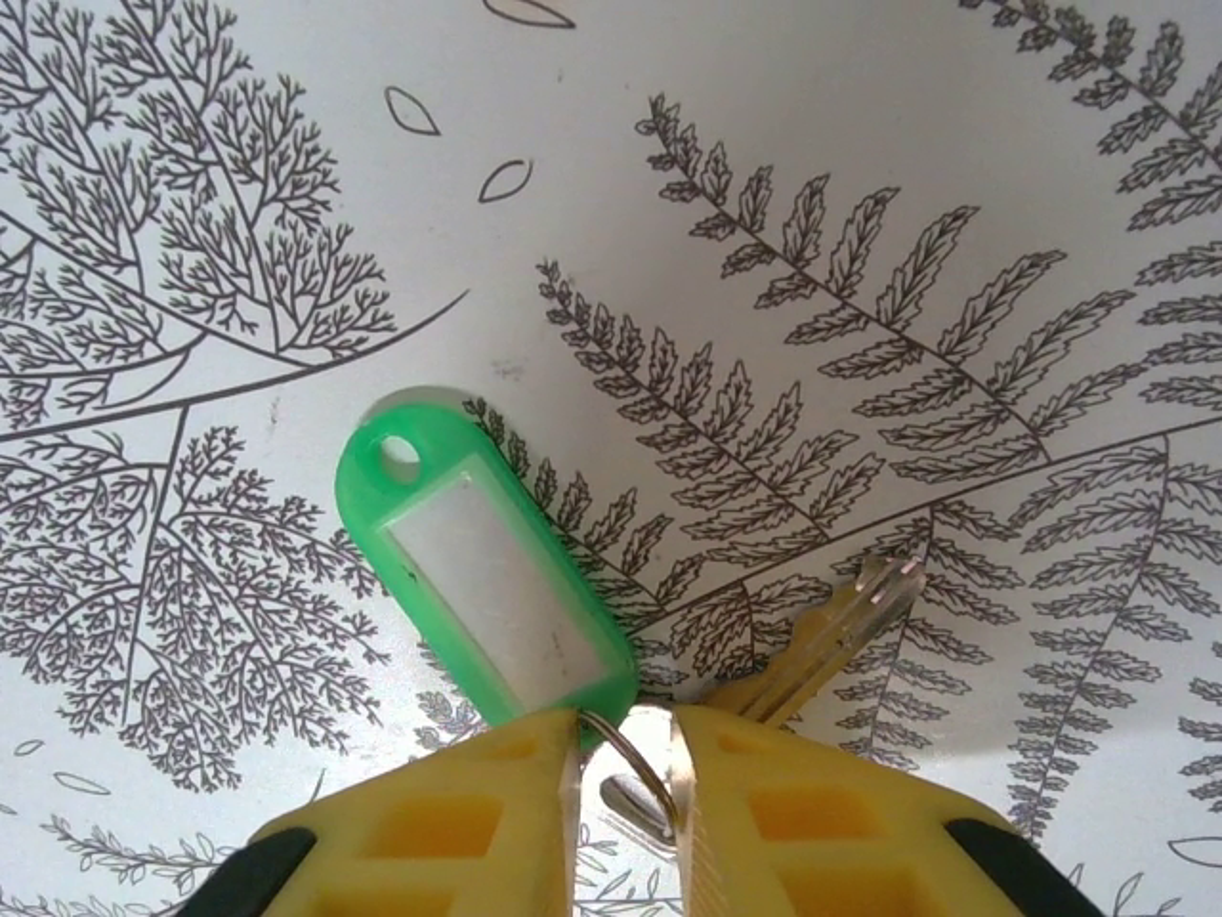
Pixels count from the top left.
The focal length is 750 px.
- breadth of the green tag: 2.0 cm
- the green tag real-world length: 4.4 cm
